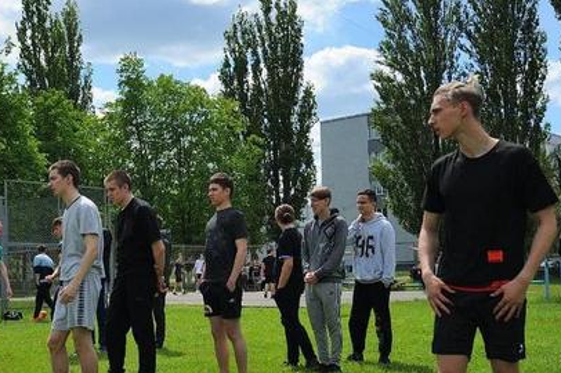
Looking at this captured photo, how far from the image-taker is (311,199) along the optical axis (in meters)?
9.45

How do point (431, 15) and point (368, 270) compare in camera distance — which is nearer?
point (368, 270)

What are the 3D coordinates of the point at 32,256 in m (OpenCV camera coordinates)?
(-7.05, 1.97, 21.11)

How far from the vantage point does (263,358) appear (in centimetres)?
1020

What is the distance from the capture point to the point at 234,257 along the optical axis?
7903 mm

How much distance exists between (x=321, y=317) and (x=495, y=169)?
524 centimetres

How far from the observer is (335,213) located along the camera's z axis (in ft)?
30.7

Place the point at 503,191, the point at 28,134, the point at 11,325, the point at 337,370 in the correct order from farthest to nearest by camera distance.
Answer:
the point at 28,134 → the point at 11,325 → the point at 337,370 → the point at 503,191

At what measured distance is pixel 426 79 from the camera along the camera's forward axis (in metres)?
38.9

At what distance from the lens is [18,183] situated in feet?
66.3

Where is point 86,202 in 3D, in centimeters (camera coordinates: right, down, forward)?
(-174, 14, 675)

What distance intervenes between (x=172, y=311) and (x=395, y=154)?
21.6 metres

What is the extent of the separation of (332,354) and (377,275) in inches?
49.7

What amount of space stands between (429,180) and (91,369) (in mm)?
3460

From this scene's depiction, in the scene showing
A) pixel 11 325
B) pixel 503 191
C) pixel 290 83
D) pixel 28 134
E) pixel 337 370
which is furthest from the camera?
pixel 290 83

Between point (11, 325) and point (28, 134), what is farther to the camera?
point (28, 134)

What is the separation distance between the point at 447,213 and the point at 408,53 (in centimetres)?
3576

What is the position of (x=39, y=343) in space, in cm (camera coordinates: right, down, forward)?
(-400, 260, 1224)

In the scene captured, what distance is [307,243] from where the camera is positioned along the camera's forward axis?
955cm

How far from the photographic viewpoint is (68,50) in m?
46.6

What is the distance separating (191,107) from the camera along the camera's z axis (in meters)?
49.0

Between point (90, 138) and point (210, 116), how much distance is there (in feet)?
27.4

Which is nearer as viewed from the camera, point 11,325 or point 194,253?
point 11,325
